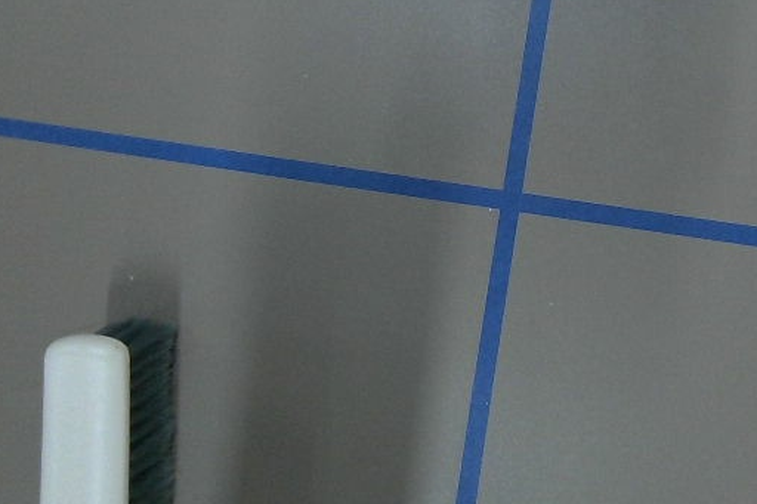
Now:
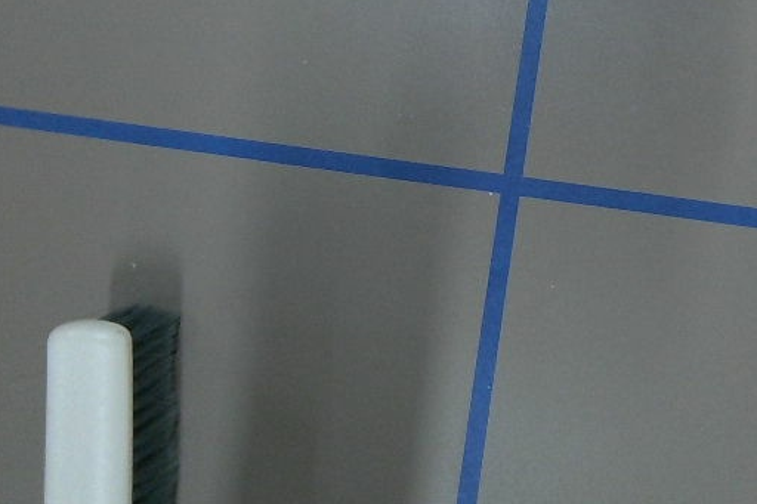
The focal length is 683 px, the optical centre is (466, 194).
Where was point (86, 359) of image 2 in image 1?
[84, 374]
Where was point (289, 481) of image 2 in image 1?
[285, 495]
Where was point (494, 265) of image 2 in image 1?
[493, 281]
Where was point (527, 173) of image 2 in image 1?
[526, 189]
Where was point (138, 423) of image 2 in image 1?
[134, 437]
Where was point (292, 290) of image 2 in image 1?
[290, 304]
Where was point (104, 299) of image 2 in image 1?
[101, 311]
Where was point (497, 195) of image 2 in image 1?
[496, 211]
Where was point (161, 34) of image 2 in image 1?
[162, 47]
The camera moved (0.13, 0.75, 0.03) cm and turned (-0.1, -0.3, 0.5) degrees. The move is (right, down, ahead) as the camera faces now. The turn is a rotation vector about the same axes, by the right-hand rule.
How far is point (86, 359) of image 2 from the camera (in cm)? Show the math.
Same point in image 1: (84, 374)
Lens distortion: small
Corrected for the turn = (84, 374) rotated by (0.1, 0.3, -0.5) degrees = (90, 376)
Parallax in y = 376 − 359 = 17 px
Pixels from centre = 376 − 194 = 182 px
Depth = (focal length × move down − pixels from centre × move ahead) / parallax = (683 × 0.75 − 182 × 0.03) / 17 = (512.25 − 5.46) / 17 = 506.79 / 17 = 29.8 cm
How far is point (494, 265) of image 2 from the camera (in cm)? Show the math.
Same point in image 1: (493, 281)
Lens distortion: small
Corrected for the turn = (493, 281) rotated by (0.1, 0.3, -0.5) degrees = (497, 280)
Parallax in y = 280 − 265 = 15 px
Pixels from centre = 280 − 194 = 86 px
Depth = (focal length × move down − pixels from centre × move ahead) / parallax = (683 × 0.75 − 86 × 0.03) / 15 = (512.25 − 2.58) / 15 = 509.67 / 15 = 34.0 cm
